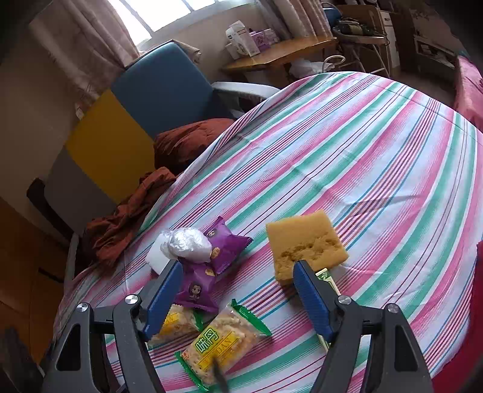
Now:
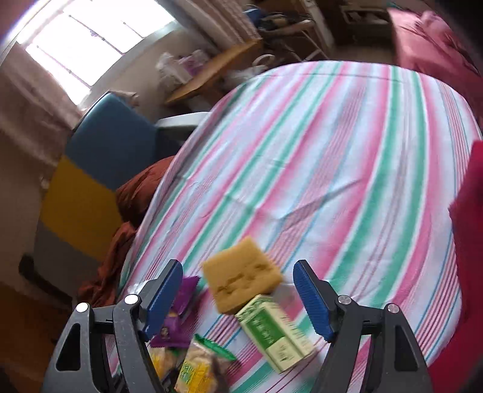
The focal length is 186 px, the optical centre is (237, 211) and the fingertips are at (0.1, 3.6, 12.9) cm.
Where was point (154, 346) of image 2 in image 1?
[176, 304]
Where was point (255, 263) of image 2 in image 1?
[327, 237]
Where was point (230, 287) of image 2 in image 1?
[296, 254]
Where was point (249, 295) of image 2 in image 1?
[315, 266]
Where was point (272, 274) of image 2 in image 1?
[339, 252]
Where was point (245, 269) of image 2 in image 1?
[316, 240]
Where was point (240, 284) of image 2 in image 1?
[307, 254]
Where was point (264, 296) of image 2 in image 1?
[329, 272]
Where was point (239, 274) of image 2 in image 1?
[309, 244]
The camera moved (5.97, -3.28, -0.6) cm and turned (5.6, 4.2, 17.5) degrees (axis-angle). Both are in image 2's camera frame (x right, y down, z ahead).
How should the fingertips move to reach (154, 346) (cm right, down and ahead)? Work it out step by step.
Match in image 1: (176, 304)
Lens distortion: too large to triangulate
Estimated depth ≈ 17.2 cm
Right of the camera ≈ -10.5 cm
Down from the camera ≈ 17.2 cm
From the fingertips = (right, down, depth) − fingertips = (-10.5, 17.2, 17.2) − (0.1, 3.6, 12.9) = (-10.6, 13.6, 4.3) cm
Between the fingers? no
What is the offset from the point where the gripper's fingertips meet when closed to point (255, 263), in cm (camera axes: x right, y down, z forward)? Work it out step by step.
Match in image 1: (327, 237)
Lens distortion: too large to triangulate
Estimated depth ≈ 16.5 cm
Right of the camera ≈ 1.7 cm
Down from the camera ≈ 4.8 cm
From the fingertips = (right, down, depth) − fingertips = (1.7, 4.8, 16.5) − (0.1, 3.6, 12.9) = (1.6, 1.2, 3.6) cm
Between the fingers? no
